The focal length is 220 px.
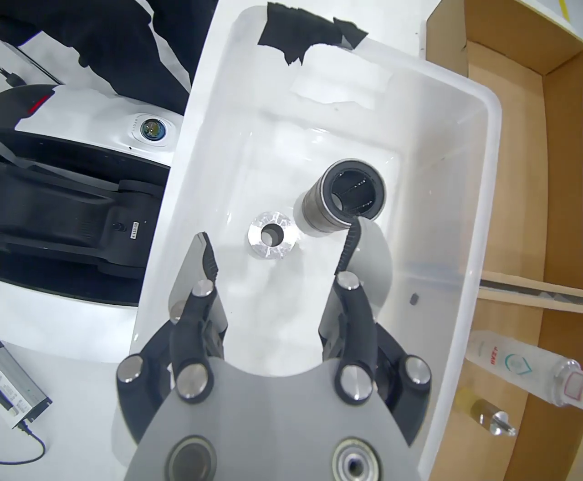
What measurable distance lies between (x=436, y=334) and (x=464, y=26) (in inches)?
10.99

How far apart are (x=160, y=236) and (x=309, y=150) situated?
0.568ft

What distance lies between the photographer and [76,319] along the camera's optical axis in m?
0.405

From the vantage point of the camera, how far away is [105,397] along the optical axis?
1.417 ft

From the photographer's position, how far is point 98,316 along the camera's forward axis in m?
0.416

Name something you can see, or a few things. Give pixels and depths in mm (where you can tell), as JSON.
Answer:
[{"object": "clear bin", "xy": [474, 192]}, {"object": "silver ring", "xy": [272, 234]}, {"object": "black-rimmed cylindrical bearing", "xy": [346, 195], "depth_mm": 202}]

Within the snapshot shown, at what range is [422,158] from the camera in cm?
21.3

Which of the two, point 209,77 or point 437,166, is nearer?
point 437,166

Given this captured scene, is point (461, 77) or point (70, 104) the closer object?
point (461, 77)

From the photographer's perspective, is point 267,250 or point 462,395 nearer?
point 267,250

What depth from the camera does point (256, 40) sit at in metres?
0.149

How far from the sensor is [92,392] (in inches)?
16.86

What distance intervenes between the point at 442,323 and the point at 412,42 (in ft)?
1.047

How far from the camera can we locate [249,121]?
22.4cm

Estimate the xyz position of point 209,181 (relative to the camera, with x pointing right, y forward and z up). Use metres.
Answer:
(-0.059, 0.169, 0.038)

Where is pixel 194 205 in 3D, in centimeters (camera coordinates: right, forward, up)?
(-6.1, 14.5, 1.6)

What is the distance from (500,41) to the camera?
24.3 centimetres

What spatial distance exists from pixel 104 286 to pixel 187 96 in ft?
1.515
